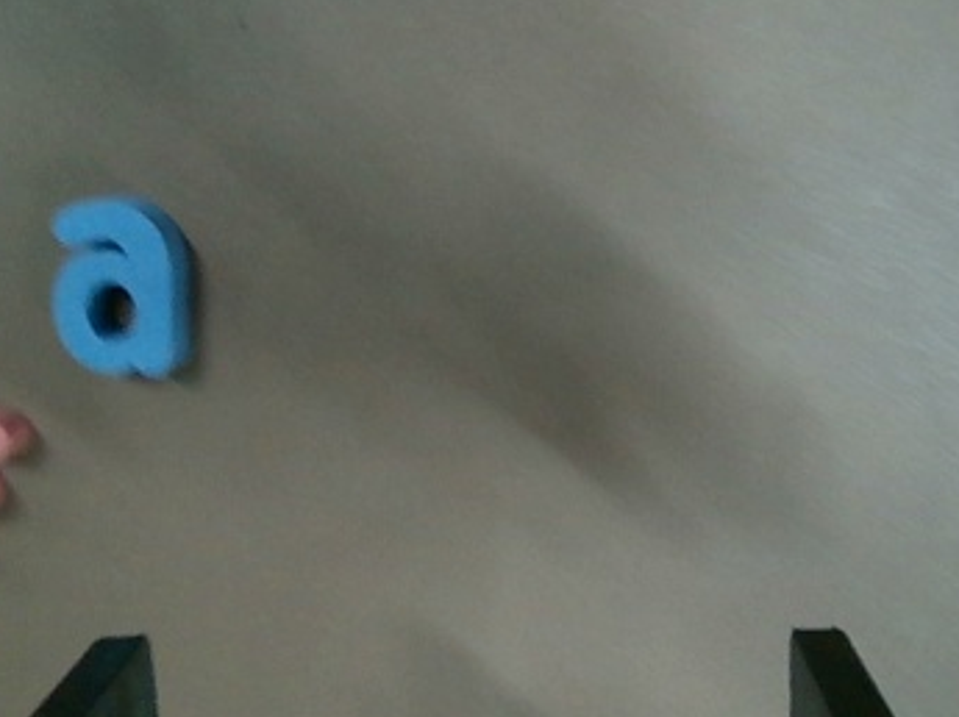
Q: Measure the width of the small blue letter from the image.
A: 26 millimetres
